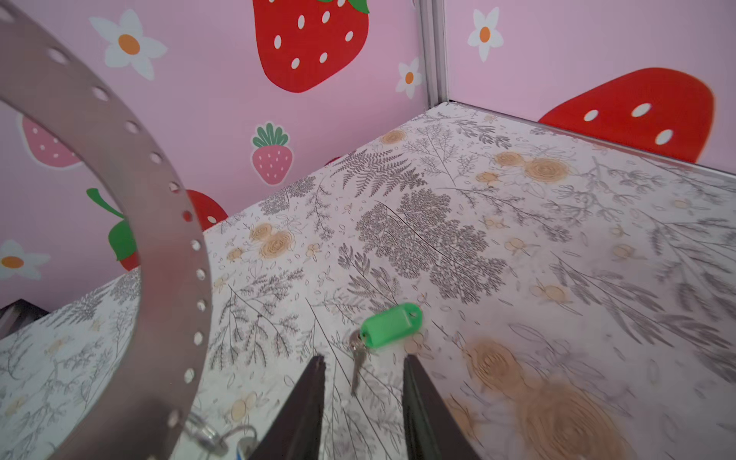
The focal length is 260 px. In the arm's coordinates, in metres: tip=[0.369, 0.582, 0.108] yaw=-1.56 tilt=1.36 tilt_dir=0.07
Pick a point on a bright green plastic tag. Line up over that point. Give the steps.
Bright green plastic tag: pixel (397, 323)
Going straight down, the gripper lands at: (398, 440)
Gap right in the picture: about 0.007 m
Gap up in the picture: about 0.066 m
Picture right, in the arm's axes = (cos(yaw), sin(yaw)) = (cos(-1.56), sin(-1.56)) = (0.011, -1.000)
Picture up, in the arm's axes = (-sin(yaw), cos(yaw)) = (1.000, 0.011)
Move = gap right * picture right + gap up * picture up = 0.007 * (0.011, -1.000) + 0.066 * (1.000, 0.011) = (0.066, -0.006) m
Goal = tip + move = (0.369, 0.582) + (0.066, -0.006) = (0.435, 0.576) m
Length of the move = sqrt(0.066^2 + (-0.006)^2) = 0.066 m
Already lined up (within 0.02 m)? 0.066 >= 0.02, so no
